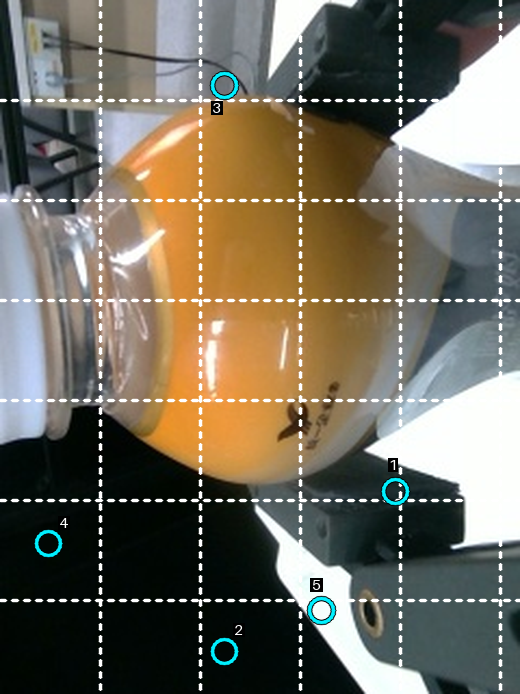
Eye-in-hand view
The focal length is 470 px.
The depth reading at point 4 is 50.3 in.
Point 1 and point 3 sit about 69.0 in from each other.
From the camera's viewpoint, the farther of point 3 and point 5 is point 3.
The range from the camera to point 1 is 3.1 in.
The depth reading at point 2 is 43.2 in.
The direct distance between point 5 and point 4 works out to 45.3 in.
